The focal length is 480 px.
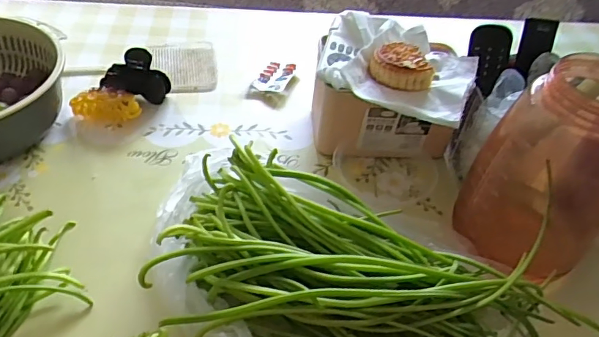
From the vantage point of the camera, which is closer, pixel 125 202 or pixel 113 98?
pixel 125 202

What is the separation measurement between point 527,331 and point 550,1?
1207 millimetres

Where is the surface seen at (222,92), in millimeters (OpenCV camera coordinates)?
(-105, -104, 657)

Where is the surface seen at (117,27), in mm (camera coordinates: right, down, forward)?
(-288, -223, 759)

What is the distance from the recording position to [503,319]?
1.416 feet

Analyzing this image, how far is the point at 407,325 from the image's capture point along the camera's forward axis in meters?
0.38

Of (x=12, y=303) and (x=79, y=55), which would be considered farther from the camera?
(x=79, y=55)

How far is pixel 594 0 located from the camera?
130.3 centimetres

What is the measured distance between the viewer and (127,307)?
0.42 metres

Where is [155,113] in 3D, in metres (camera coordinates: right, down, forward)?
(-0.185, -0.071, 0.615)

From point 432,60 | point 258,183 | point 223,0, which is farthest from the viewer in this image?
point 223,0

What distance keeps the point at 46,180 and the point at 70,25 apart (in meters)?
0.33

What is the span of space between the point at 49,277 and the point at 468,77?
1.522 feet

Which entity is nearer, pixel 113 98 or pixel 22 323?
pixel 22 323

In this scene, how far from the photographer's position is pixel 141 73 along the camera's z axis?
606 mm

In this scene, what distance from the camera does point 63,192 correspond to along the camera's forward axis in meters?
0.51

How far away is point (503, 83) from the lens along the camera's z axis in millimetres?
513

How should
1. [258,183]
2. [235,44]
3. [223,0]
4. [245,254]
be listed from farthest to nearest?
[223,0]
[235,44]
[258,183]
[245,254]

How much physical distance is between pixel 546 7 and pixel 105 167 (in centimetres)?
127.8

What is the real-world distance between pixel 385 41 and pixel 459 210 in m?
0.21

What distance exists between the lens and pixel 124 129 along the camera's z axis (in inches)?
22.96

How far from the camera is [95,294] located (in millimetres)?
429

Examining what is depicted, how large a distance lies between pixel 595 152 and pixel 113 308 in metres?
0.44
